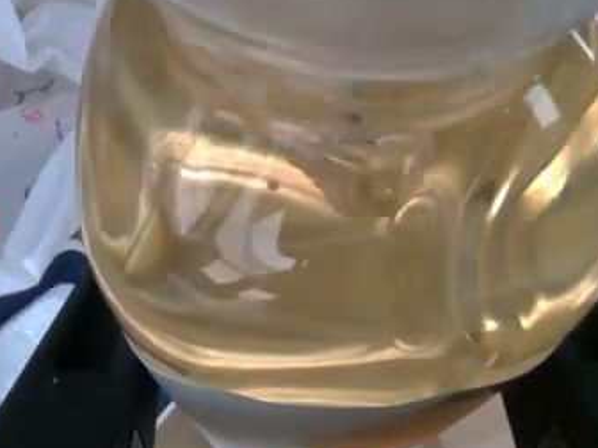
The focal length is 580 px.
the depth at pixel 64,6?
Options: 62 millimetres | 133 millimetres | 287 millimetres
Answer: 287 millimetres
Where along the depth axis is pixel 0,360, counting from the camera?
Options: 220 millimetres | 70 millimetres | 391 millimetres | 124 millimetres
Answer: 220 millimetres
What is the Euclidean distance between pixel 61,72 and pixel 64,6?
Options: 22 millimetres | 33 millimetres
Answer: 33 millimetres
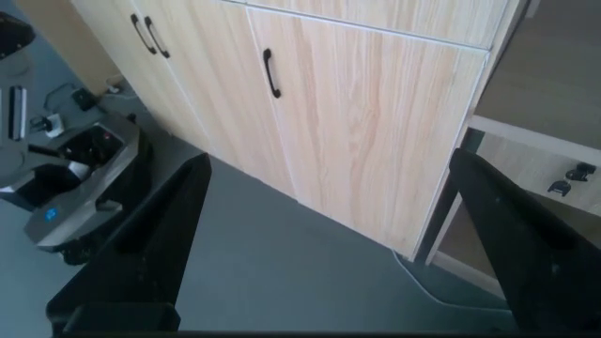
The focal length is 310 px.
the depth at pixel 35,278?
Options: 1142 millimetres | 649 millimetres
Answer: 1142 millimetres
Where along the depth axis is pixel 65,190, counting from the camera?
Options: 325 millimetres | 176 millimetres | 1107 millimetres | 600 millimetres
Answer: 1107 millimetres
What is the Euclidean distance between pixel 65,190 and pixel 339,245?
Options: 1808 millimetres | 1015 millimetres | 570 millimetres
Answer: 1015 millimetres
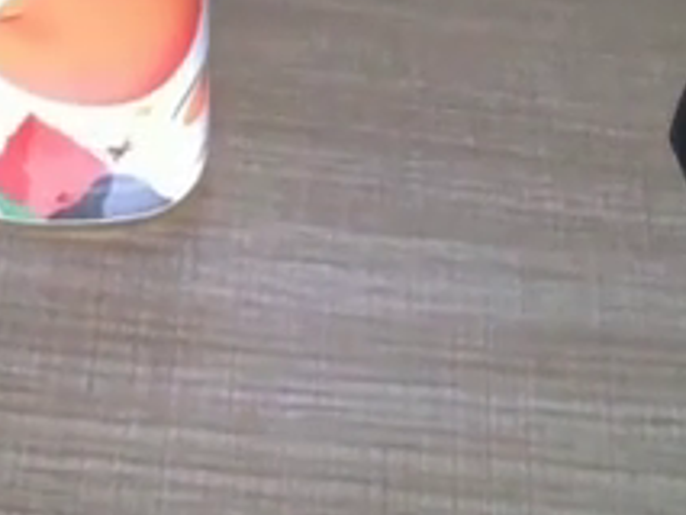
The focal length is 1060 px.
the depth at pixel 323,365?
Options: 34 millimetres | 66 millimetres | 128 millimetres | 250 millimetres
Answer: 250 millimetres
Where along the depth axis is pixel 8,82, counting from the camera?
Options: 165 millimetres | 102 millimetres
Answer: 165 millimetres
What is the Euclidean distance between pixel 278,88 and pixel 8,82?
Options: 113 millimetres | 290 millimetres | 181 millimetres | 70 millimetres
Answer: 113 millimetres
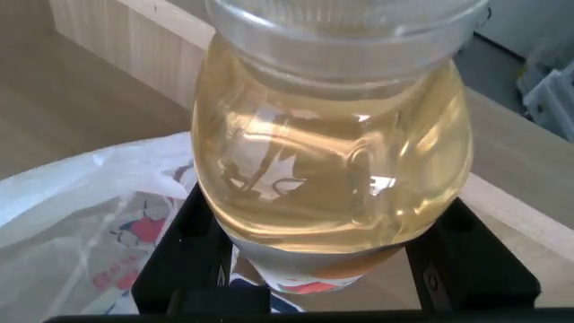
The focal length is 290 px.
the depth at pixel 132,92?
Options: 524 millimetres | 2207 millimetres | 1075 millimetres
Answer: 524 millimetres
Where along the depth axis is pixel 65,34, counting from the camera?
Options: 529 millimetres | 322 millimetres
Answer: 529 millimetres
What is the Euclidean distance between pixel 53,105 and pixel 50,174?
Options: 116 millimetres | 270 millimetres | 413 millimetres | 177 millimetres
Answer: 270 millimetres
